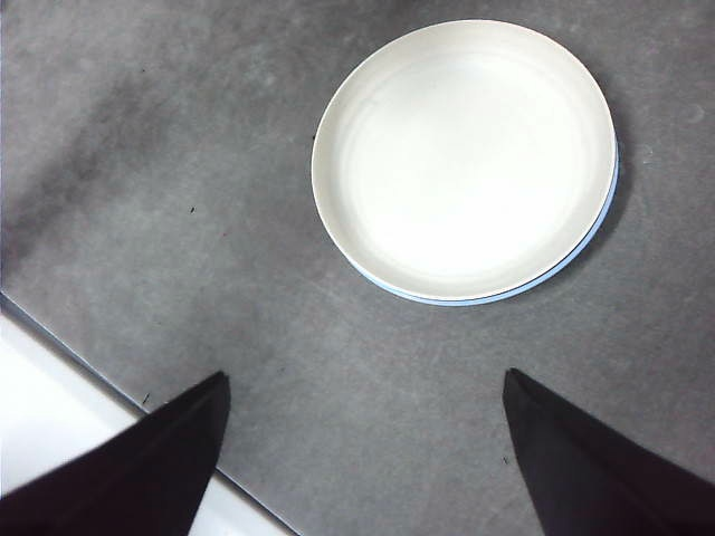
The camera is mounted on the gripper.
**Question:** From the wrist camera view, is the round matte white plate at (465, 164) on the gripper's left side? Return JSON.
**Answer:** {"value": false}

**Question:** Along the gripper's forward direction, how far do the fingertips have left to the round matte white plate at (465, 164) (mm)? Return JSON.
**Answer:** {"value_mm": 263}

